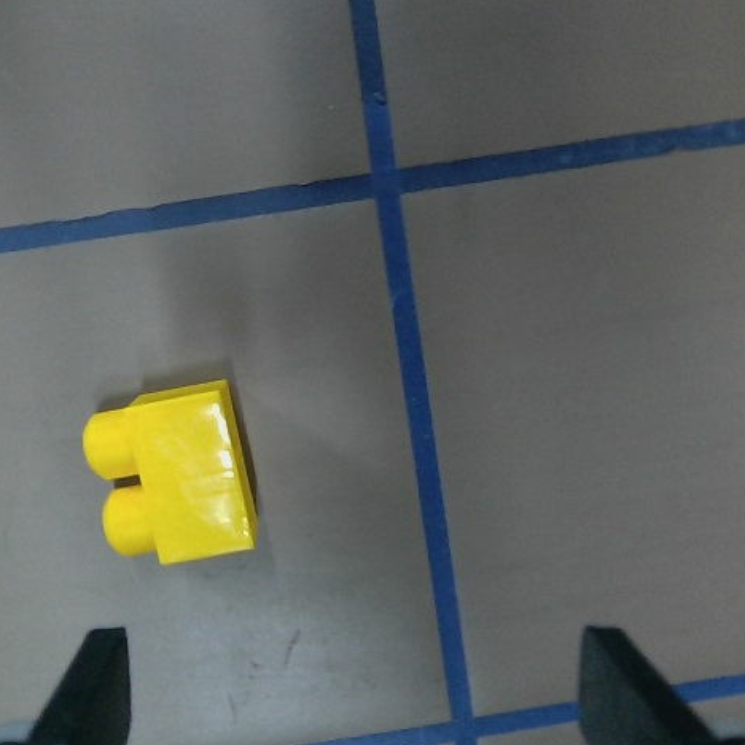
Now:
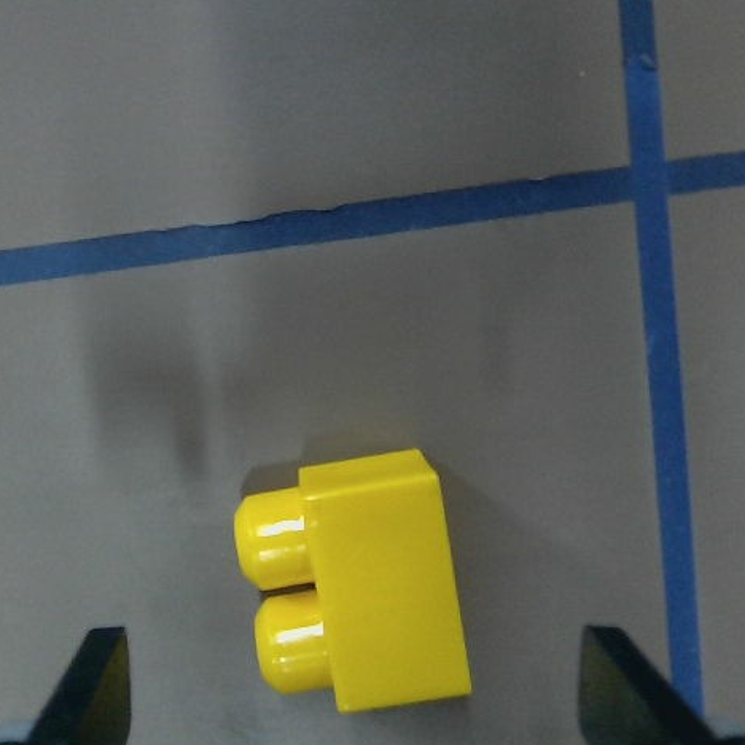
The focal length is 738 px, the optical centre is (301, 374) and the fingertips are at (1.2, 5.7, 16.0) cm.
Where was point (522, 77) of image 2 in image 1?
[287, 110]
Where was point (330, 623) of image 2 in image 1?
[151, 503]
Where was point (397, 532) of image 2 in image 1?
[196, 436]
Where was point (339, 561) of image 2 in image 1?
[155, 458]
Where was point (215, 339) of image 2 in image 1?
[70, 303]
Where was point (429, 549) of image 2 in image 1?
[220, 448]
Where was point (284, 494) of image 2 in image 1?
[118, 412]
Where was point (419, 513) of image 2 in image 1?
[211, 421]
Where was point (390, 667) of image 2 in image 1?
[196, 532]
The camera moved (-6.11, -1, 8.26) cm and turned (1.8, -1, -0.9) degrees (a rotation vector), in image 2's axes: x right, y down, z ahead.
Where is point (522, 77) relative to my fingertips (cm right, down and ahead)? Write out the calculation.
Match in image 1: (287, 110)
Lens distortion: small
With the camera's turn undone = (287, 110) rotated by (-1.8, 1, 0.9) degrees = (304, 136)
Shift in x = 304 - 522 = -218 px
Pixels from centre = 304 - 301 = 3 px
Depth = (focal length · move right - pixels from centre · move ahead) / shift = (738 · (-6.11) - 3 · 8.26) / (-218) = (-4509.18 - 24.78) / (-218) = -4533.96 / (-218) = 20.8 cm
Right of the camera = (x - centre x) · depth / focal length = (522 - 301) · 20.8 / 738 = 6.2 cm
Down from the camera = (y - centre y) · depth / focal length = (77 - 374) · 20.8 / 738 = -8.4 cm
Offset = (right, down, depth) - fingertips = (6.2, -8.4, 20.8) - (1.2, 5.7, 16.0) = (5.0, -14.1, 4.8) cm
Would the fingertips close on that exact spot? no
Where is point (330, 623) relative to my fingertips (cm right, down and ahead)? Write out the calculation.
Match in image 1: (151, 503)
Lens distortion: small
With the camera's turn undone = (151, 503) rotated by (-1.8, 1, 0.9) degrees = (161, 524)
Shift in x = 161 - 330 = -169 px
Pixels from centre = 161 - 301 = -140 px
Depth = (focal length · move right - pixels from centre · move ahead) / shift = (738 · (-6.11) - (-140) · 8.26) / (-169) = (-4509.18 - (-1156.4)) / (-169) = -3352.78 / (-169) = 19.8 cm
Right of the camera = (x - centre x) · depth / focal length = (330 - 301) · 19.8 / 738 = 0.8 cm
Down from the camera = (y - centre y) · depth / focal length = (623 - 374) · 19.8 / 738 = 6.7 cm
Offset = (right, down, depth) - fingertips = (0.8, 6.7, 19.8) - (1.2, 5.7, 16.0) = (-0.4, 1.0, 3.8) cm
Would the fingertips close on that exact spot? no
